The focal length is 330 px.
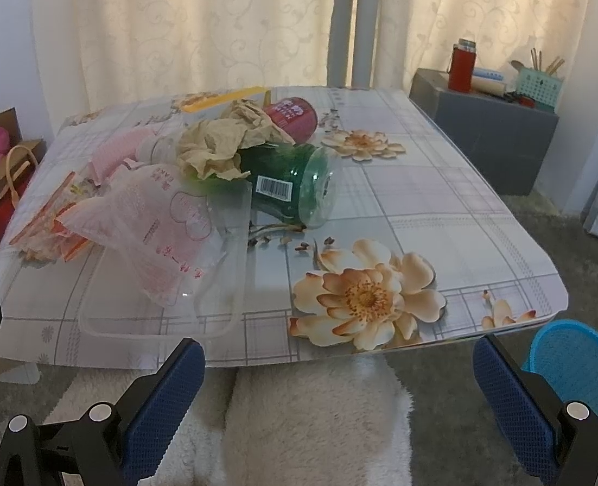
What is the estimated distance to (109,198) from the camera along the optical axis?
0.200 m

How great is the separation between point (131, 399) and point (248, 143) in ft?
0.767

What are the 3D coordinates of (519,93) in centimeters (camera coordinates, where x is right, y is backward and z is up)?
(78.5, -94.2, 56.1)

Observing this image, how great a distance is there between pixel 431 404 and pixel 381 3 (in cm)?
114.8

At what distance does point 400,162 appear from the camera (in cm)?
39.6

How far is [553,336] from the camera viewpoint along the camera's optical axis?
485 mm

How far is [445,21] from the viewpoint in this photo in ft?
3.240

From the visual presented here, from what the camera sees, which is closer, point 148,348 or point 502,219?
point 148,348

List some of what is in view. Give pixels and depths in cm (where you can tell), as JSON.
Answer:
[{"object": "blue mesh wastebasket", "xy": [576, 371]}, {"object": "white fluffy garment", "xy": [320, 480], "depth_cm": 15.7}, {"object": "red-labelled round container", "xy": [291, 116], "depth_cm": 36.2}]

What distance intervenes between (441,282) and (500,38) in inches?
52.65

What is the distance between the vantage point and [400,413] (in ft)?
0.666

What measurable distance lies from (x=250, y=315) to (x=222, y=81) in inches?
42.14

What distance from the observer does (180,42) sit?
992 millimetres

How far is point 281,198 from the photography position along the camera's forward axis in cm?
26.9

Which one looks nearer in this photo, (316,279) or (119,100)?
(316,279)

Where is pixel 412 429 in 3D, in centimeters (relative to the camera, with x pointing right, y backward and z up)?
(21.5, -56.0, -36.9)

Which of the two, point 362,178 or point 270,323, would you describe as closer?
point 270,323

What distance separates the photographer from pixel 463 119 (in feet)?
3.154
